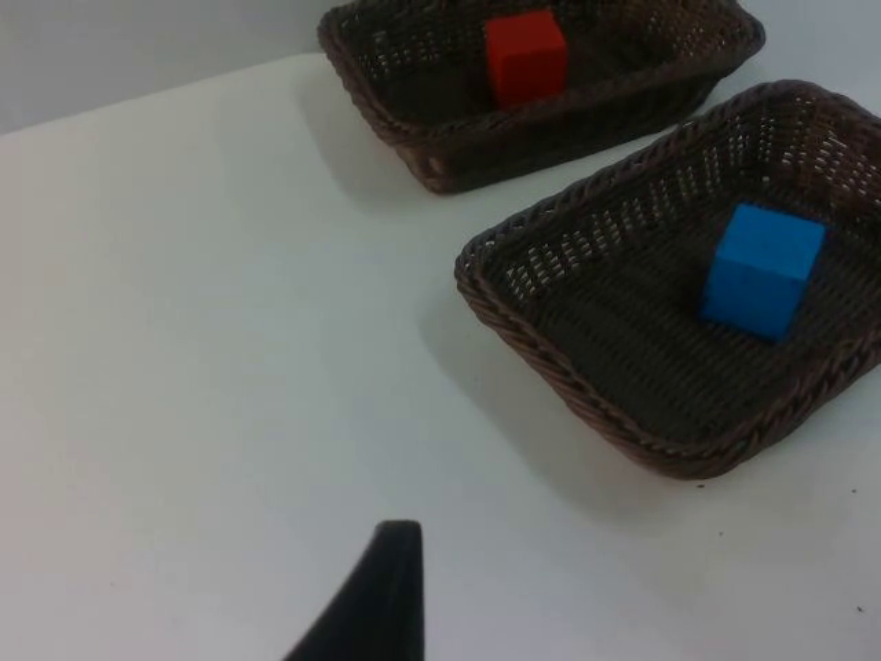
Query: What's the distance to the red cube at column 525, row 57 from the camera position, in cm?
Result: ~60.1 centimetres
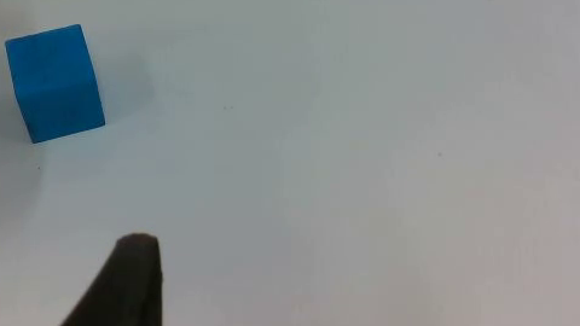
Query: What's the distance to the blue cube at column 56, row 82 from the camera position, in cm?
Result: ~44.2 centimetres
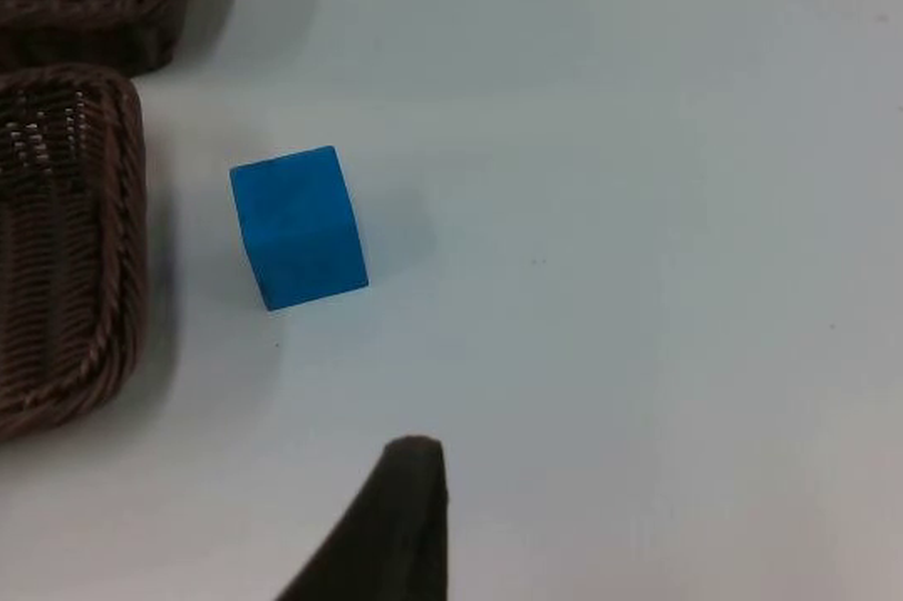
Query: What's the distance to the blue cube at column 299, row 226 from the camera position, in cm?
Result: ~44.2 centimetres
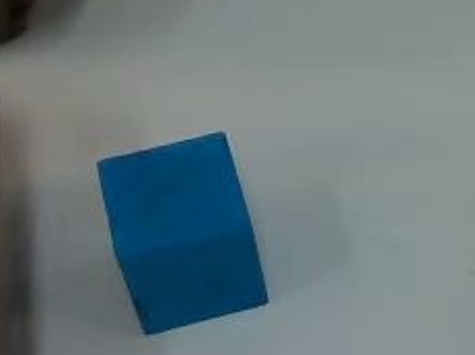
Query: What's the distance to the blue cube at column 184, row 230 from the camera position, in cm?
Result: ~44.3 centimetres
